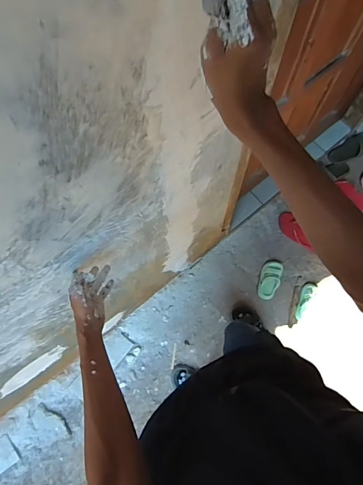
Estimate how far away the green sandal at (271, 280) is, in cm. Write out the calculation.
Opposite edges: (274, 260), (265, 300)
Actual size ≈ 17.7 cm
Apparent size = √((274 − 265)² + (300 − 260)²) = 41 px
Focal length ≈ 360 px
Depth = focal length × actual size / apparent size = 360 × 17.7 / 41 = 155.4 cm
